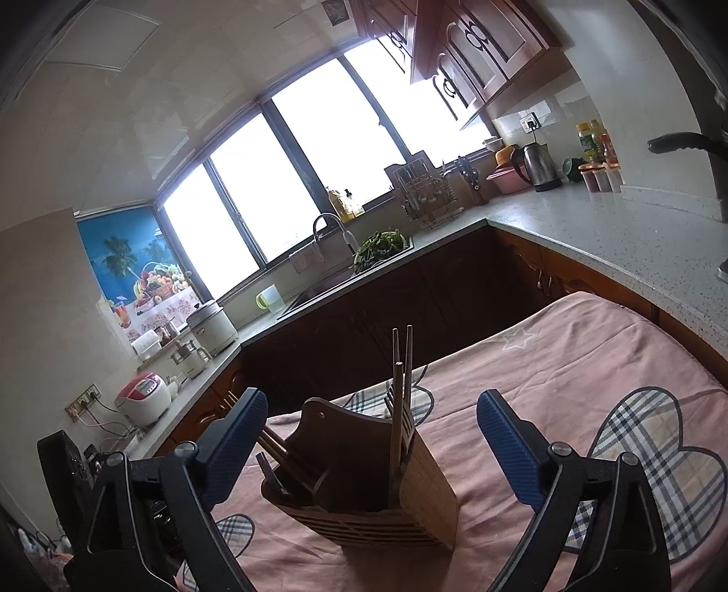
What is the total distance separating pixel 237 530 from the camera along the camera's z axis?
31.3 centimetres

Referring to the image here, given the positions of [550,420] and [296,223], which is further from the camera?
[296,223]

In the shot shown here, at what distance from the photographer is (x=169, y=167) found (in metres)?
1.644

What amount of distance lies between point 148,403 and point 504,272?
1.726 meters

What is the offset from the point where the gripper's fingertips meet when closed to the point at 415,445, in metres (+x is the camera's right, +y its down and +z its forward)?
(0.034, 0.065, 0.066)

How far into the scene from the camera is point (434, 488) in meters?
0.200

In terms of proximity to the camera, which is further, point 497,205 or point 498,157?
point 498,157

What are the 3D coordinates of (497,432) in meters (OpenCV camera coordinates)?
(0.050, 0.047, 0.094)

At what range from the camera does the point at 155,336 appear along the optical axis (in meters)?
1.458

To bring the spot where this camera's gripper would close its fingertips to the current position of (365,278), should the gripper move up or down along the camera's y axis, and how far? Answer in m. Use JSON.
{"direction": "up", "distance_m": 0.188}

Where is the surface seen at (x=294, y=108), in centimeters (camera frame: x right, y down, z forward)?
(-55.9, -150.1, 160.5)

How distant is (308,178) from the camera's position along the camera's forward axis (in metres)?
1.795

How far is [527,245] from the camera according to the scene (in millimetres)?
762

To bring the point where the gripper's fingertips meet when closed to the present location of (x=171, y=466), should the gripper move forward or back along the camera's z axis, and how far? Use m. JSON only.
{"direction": "back", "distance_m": 0.070}

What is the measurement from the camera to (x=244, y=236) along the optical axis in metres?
1.993

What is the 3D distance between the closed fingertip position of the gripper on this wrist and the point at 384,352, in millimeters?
1283

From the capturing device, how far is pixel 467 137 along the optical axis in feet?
5.072

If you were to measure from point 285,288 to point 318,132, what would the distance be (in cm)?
115.5

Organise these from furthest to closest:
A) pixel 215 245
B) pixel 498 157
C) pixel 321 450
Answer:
pixel 215 245 > pixel 498 157 > pixel 321 450

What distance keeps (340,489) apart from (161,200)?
109.34 inches

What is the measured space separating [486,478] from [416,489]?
130 millimetres

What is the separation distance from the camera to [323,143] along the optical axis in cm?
170.6

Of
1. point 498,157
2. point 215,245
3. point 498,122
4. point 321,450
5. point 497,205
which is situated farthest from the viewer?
point 215,245

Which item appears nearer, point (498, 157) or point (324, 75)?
point (498, 157)

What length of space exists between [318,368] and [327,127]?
1.622 metres

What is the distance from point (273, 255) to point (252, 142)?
3.082ft

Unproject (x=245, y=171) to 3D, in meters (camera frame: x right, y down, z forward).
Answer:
(-0.963, -1.093, 1.824)
